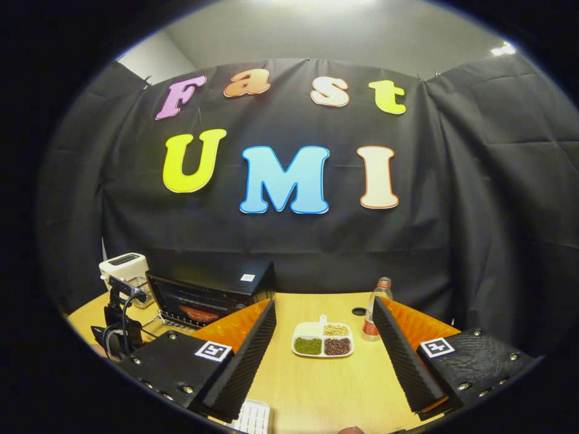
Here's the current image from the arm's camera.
Question: Okay, the spot at (369, 329) versus the spot at (296, 173): which one's closer to the camera? Reply in plain English.
Answer: Should be the spot at (369, 329).

Question: How far off is the spot at (398, 261) from whoever took this picture? Reply in plain English.
Answer: Looks like 0.670 metres.

Question: please estimate depth for the spot at (408, 176)
Reply in plain English.
Answer: It's roughly 0.680 metres from the lens.

Question: What's the distance to the spot at (359, 289) from the camera position? Reply in plain English.
Answer: That's 0.678 metres.

